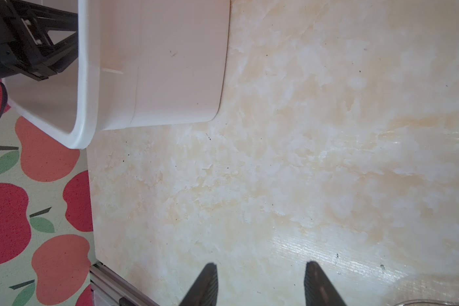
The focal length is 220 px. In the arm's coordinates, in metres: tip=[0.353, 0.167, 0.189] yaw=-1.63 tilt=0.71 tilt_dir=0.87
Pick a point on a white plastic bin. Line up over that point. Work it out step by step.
White plastic bin: pixel (146, 73)
Going straight down, the gripper lands at: (349, 189)
Offset right in the image ≈ -0.170 m
Offset up in the image ≈ 0.112 m
Image right, in the arm's axes = (cos(yaw), sin(yaw)) = (cos(-1.63), sin(-1.63)) = (-0.059, -0.998)
Image up, in the arm's axes = (-sin(yaw), cos(yaw)) = (0.998, -0.059)
Move = offset right * image right + offset up * image up = -0.170 * (-0.059, -0.998) + 0.112 * (0.998, -0.059) = (0.122, 0.163) m
Target = tip + move = (0.353, 0.167) + (0.122, 0.163) = (0.475, 0.330) m
Length of the move = sqrt(0.122^2 + 0.163^2) = 0.204 m
Lined up before the move (within 0.02 m)? 0.204 >= 0.02, so no
